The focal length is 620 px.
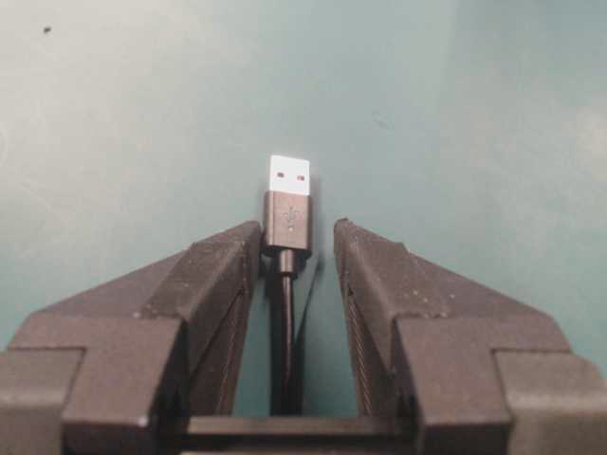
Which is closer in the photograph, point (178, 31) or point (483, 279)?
point (483, 279)

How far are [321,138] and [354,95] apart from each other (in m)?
0.017

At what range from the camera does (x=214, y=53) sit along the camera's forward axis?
0.604ft

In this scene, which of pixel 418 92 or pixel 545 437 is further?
pixel 418 92

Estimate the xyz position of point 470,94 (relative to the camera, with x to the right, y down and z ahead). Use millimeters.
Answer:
(47, -39, 168)

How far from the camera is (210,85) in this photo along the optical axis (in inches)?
7.06

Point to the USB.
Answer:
[286, 213]

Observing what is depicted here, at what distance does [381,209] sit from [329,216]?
0.013 m

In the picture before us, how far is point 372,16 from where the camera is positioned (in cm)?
18.5

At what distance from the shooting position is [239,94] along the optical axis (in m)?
0.177

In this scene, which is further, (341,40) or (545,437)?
(341,40)

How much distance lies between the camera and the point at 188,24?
0.621 ft

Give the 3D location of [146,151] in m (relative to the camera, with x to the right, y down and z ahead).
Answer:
(-0.043, -0.023, 0.171)

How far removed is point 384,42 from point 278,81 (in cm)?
3.3

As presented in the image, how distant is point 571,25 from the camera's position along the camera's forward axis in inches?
6.92

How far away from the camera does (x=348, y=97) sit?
0.564 ft

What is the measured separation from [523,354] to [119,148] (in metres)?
0.128

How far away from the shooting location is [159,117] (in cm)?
17.5
